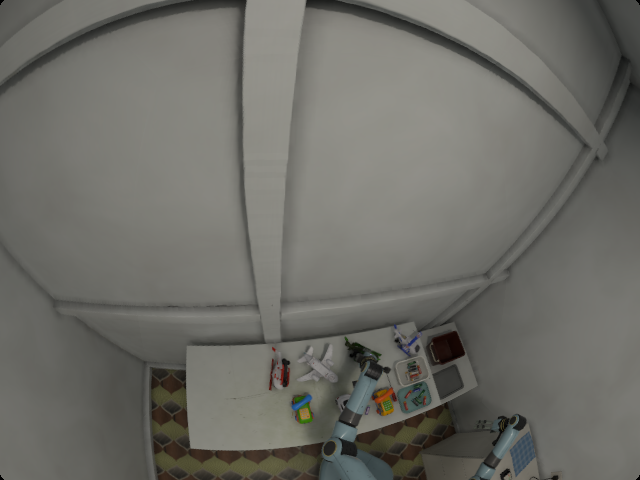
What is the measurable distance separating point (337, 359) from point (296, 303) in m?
0.426

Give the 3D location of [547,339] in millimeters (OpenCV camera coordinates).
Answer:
(1246, 545, 803)

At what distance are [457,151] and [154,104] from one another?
1.999 feet

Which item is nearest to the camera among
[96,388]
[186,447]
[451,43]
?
[451,43]

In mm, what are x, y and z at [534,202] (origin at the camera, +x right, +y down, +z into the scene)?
(859, -150, 678)

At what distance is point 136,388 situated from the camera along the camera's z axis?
113.3cm

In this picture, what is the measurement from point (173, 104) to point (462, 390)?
1977 millimetres

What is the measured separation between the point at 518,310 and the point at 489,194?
0.979m

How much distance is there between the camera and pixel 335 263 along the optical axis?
2.327 feet

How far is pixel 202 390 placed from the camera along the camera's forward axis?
83.4 centimetres

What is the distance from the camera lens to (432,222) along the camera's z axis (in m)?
0.645

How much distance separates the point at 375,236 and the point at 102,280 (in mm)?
906

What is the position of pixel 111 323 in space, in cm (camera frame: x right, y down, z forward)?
(-102.9, 41.2, 81.2)

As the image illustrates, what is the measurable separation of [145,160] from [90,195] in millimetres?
191

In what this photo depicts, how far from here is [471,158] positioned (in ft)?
1.574

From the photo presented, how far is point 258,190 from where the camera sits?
408 millimetres

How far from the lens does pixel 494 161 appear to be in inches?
19.49

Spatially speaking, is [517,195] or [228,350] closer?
[517,195]

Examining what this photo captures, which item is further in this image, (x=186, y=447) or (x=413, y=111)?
(x=186, y=447)

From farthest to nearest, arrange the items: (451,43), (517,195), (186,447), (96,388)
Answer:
(186,447) → (96,388) → (517,195) → (451,43)

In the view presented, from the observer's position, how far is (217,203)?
0.461m

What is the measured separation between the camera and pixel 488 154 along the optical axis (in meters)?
0.475
